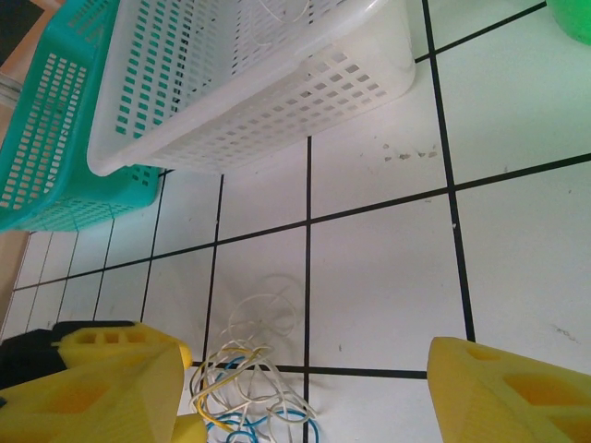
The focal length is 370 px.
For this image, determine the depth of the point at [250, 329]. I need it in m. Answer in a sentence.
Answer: It's 0.268 meters away.
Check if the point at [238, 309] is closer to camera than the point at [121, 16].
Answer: yes
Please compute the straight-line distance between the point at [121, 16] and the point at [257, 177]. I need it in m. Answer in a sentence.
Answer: That's roughly 0.197 meters.
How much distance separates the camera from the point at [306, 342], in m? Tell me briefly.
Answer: Maybe 0.237 meters.
